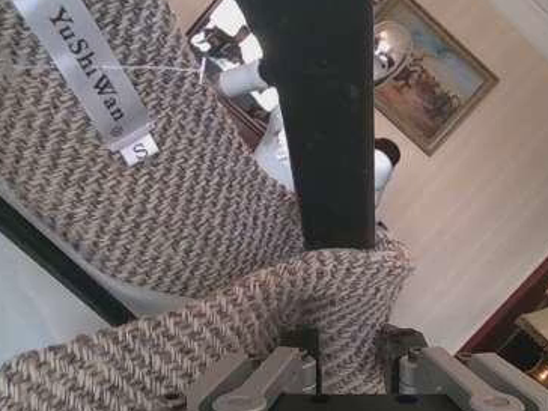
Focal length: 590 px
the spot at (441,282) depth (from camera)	3.61 meters
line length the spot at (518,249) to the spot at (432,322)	0.70 meters
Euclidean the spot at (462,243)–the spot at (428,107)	0.86 meters
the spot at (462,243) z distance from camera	3.57 meters
